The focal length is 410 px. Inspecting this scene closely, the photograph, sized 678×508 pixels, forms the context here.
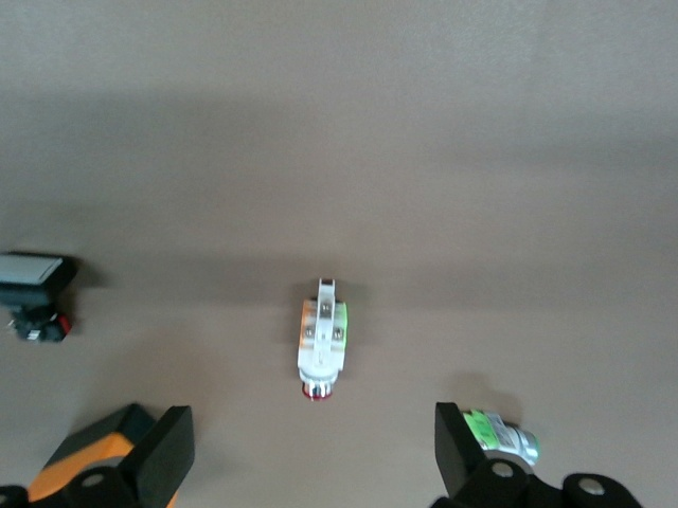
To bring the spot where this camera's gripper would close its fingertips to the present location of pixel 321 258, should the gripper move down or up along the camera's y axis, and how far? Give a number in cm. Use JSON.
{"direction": "up", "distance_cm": 6.2}

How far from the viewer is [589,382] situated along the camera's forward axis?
329 millimetres

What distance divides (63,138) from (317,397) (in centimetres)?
22.7

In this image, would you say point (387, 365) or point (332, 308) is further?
point (387, 365)

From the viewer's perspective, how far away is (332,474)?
362mm

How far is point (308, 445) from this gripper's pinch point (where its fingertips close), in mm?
206

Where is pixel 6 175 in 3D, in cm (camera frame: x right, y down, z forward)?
(-20.1, -5.0, 24.4)

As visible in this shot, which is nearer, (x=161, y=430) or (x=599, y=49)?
(x=161, y=430)

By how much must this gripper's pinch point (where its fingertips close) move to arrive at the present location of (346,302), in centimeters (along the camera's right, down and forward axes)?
(1.4, -3.2, 12.5)

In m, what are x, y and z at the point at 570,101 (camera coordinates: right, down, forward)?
(0.134, -0.092, 0.238)

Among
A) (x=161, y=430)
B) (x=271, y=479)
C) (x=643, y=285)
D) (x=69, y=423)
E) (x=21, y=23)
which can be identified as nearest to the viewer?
(x=161, y=430)

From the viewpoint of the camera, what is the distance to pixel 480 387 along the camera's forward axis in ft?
1.072

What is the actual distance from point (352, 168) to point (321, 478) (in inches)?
10.90

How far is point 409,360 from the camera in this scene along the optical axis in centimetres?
31.3

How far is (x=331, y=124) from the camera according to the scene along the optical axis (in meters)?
0.239

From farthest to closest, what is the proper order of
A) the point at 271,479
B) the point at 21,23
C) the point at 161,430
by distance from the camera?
the point at 271,479 > the point at 21,23 > the point at 161,430

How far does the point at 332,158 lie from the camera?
247 mm

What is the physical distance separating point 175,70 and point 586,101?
0.773 ft

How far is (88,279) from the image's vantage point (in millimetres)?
275

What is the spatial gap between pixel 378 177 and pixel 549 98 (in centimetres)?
10.9

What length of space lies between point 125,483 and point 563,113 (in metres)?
0.273

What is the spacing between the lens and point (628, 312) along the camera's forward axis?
303 mm

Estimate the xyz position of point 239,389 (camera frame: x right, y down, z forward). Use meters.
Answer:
(-0.080, 0.102, 0.319)

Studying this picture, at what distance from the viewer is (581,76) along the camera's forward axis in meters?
0.233

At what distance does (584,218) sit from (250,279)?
8.92 inches

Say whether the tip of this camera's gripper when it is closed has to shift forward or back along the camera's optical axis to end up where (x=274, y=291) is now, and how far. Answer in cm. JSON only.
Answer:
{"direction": "forward", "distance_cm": 11.9}

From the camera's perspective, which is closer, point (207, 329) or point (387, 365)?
point (207, 329)
